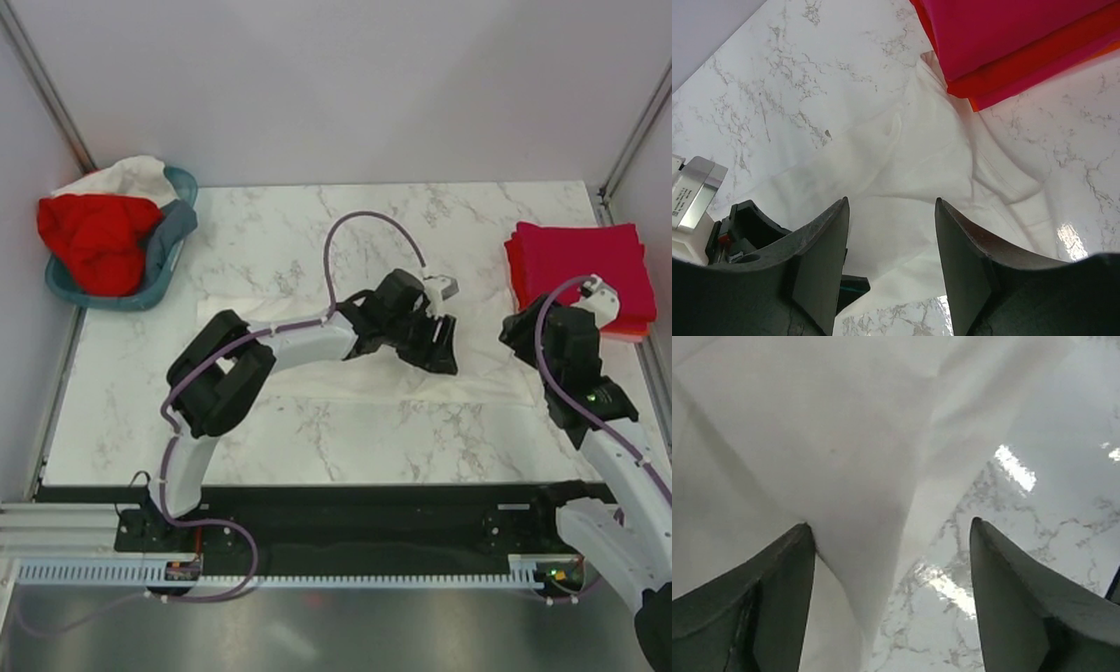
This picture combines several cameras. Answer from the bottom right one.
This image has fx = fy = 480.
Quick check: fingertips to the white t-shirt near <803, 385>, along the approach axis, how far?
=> 5.6 centimeters
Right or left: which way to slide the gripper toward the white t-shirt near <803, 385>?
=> left
